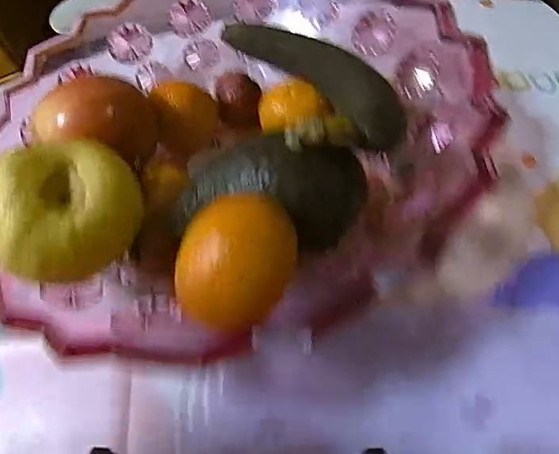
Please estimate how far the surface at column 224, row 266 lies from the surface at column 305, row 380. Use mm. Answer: 89 millimetres.
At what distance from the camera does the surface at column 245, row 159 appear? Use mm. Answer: 179 millimetres.
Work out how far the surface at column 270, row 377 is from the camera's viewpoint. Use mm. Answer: 207 millimetres.
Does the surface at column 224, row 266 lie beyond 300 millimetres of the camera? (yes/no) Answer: No.
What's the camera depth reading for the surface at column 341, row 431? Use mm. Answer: 189 millimetres.
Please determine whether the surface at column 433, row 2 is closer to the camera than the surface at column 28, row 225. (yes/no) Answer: No.
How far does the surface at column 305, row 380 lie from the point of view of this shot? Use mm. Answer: 204 millimetres.
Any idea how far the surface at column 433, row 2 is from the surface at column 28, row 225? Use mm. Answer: 229 millimetres.
